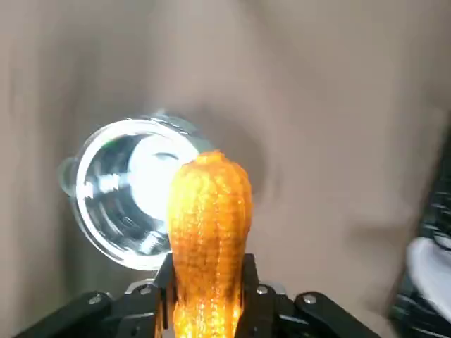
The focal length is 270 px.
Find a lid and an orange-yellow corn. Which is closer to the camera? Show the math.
Lid: pixel (116, 183), depth ~ 47.8 cm
Orange-yellow corn: pixel (210, 200), depth ~ 12.1 cm
Depths: 12.1 < 47.8
Closer: orange-yellow corn
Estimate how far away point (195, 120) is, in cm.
52.9
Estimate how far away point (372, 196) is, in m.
0.486
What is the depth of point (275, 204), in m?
0.518
